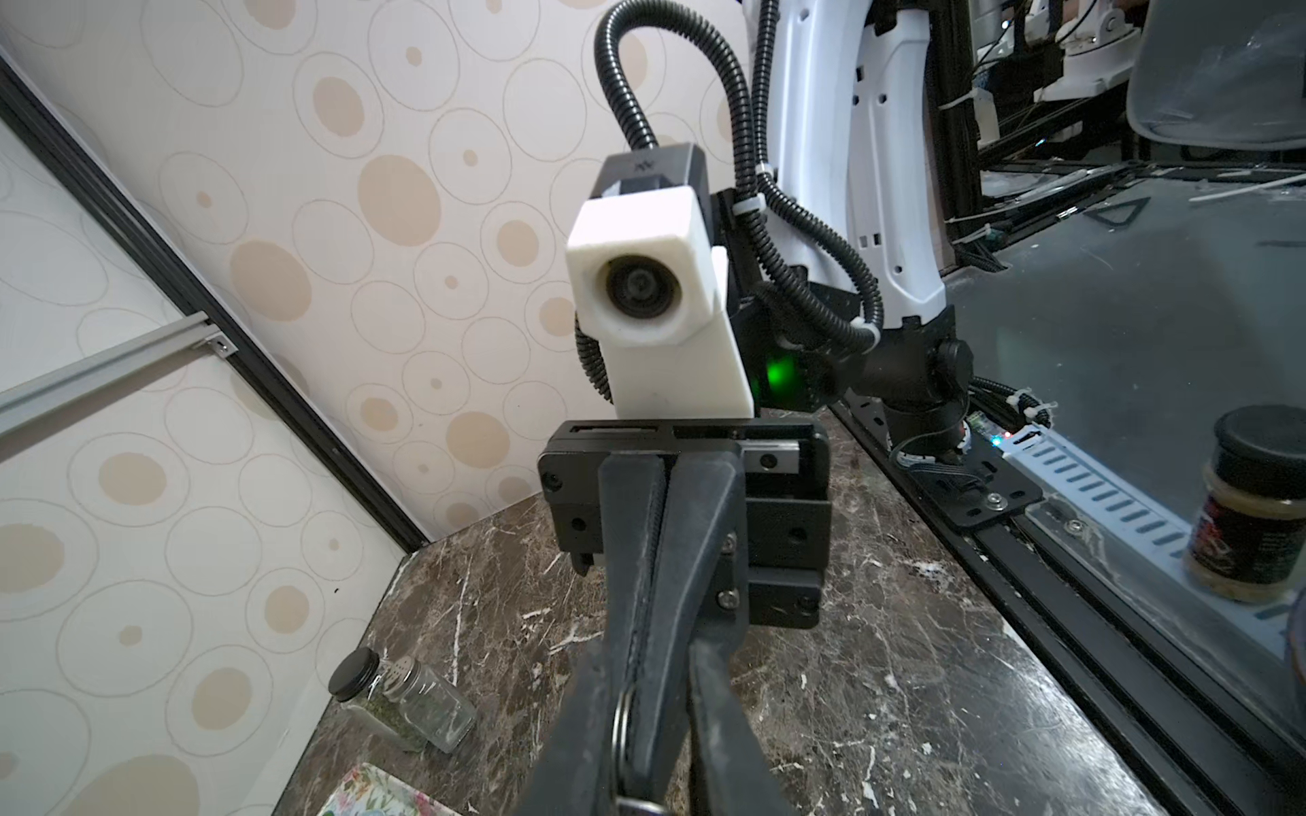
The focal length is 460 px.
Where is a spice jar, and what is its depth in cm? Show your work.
Location: (356, 678)
Edges: (343, 659), (415, 751)
Size in pixels = √((415 − 343)² + (751 − 659)²) = 117 px
Physical size ≈ 11.1 cm
Distance = focal length × physical size / size in pixels = 460 × 11.1 / 117 = 43.6 cm
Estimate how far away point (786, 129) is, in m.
0.254
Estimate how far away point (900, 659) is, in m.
0.323
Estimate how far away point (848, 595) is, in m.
0.376
